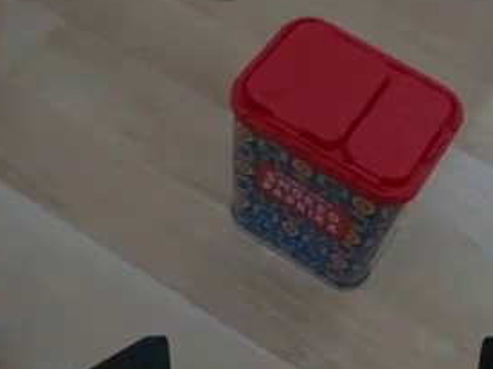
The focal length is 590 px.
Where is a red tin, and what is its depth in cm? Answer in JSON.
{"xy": [342, 150], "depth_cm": 17.9}
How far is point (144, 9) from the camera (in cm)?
29.7
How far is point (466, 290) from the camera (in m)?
0.249
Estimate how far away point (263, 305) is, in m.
0.241
